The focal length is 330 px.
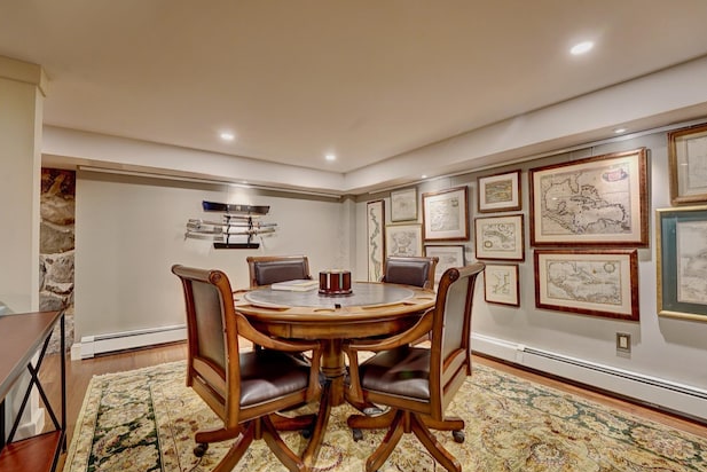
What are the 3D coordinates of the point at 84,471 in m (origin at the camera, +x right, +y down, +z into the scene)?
(-1.34, 1.17, 1.66)

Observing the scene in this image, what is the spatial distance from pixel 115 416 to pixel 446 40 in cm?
306

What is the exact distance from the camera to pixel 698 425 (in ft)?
6.72

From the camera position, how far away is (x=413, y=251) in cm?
426

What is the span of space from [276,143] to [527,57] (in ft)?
8.06

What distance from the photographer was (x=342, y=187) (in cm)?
495

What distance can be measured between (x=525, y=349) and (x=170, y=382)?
3.11 meters

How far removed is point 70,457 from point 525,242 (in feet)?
11.7

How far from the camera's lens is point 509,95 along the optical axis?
2.40m

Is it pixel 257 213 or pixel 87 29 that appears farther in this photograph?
pixel 257 213

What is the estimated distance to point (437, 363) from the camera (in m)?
1.41

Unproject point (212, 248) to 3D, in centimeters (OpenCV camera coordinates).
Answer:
(-176, 15, 416)

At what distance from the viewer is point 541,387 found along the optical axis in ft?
8.44

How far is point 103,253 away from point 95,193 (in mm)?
645

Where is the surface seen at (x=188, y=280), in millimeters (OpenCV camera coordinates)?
(-813, 217, 1637)

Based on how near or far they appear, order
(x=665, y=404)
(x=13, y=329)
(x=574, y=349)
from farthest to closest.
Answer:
(x=574, y=349) > (x=665, y=404) > (x=13, y=329)

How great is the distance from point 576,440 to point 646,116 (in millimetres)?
2054

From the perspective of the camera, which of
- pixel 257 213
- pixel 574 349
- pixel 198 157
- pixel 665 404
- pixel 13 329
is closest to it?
pixel 13 329

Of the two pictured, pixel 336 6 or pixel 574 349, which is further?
pixel 574 349

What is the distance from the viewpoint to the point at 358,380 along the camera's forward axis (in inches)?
62.0

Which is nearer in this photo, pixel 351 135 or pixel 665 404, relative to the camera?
pixel 665 404

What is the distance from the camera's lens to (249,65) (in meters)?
2.02

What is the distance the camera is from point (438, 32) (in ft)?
5.52
